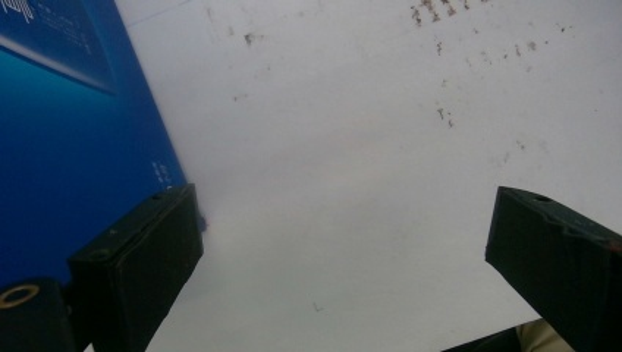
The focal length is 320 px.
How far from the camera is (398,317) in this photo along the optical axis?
0.232 m

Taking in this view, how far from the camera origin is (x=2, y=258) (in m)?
0.094

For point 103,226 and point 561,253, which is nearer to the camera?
point 561,253

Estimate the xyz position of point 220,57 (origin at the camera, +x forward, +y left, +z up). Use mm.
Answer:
(226, 65, 84)

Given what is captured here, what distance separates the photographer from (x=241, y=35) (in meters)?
0.225

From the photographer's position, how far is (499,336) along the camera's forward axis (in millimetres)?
234

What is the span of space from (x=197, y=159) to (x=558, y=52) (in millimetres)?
264

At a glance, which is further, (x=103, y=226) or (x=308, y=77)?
(x=308, y=77)

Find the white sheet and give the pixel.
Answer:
[352,147]

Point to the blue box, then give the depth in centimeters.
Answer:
(66, 138), 13.5 centimeters

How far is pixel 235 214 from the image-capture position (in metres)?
0.232

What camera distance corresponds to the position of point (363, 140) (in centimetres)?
22.6

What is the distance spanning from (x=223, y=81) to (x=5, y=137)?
0.137 m

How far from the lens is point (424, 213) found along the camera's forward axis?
22.7cm

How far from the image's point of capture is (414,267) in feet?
0.752

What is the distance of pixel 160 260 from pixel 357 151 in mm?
170

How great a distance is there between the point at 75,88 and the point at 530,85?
27.4 centimetres

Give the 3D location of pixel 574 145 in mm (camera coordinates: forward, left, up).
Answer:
(221, -184, 21)
